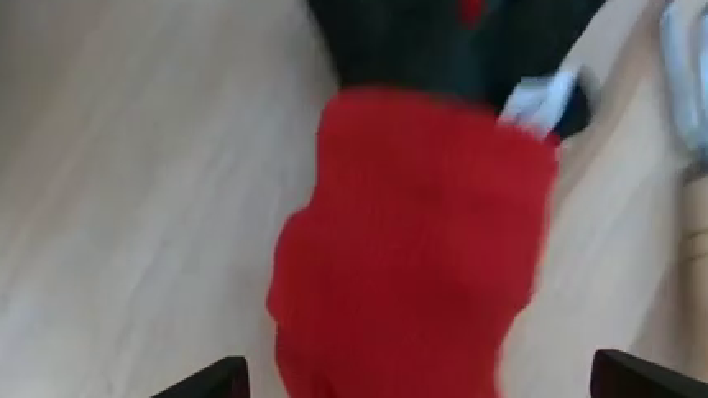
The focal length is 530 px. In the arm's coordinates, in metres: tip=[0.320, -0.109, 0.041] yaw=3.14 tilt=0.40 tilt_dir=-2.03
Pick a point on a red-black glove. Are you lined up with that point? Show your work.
Red-black glove: pixel (403, 290)
Where the gripper would land: (413, 369)
Offset right in the image ≈ -0.003 m
Offset up in the image ≈ 0.017 m
Image right, in the arm's axes = (cos(yaw), sin(yaw)) = (cos(3.14), sin(3.14)) = (-1.000, 0.002)
Image up, in the arm's axes = (-sin(yaw), cos(yaw)) = (-0.002, -1.000)
Move = offset right × image right + offset up × image up = -0.003 × (-1.000, 0.002) + 0.017 × (-0.002, -1.000) = (0.003, -0.017) m
Target = tip + move = (0.320, -0.109) + (0.003, -0.017) = (0.323, -0.126) m
Distance to move = √(0.003² + (-0.017)²) = 0.017 m
Lined up (within 0.02 m)? 0.017 < 0.02, so yes
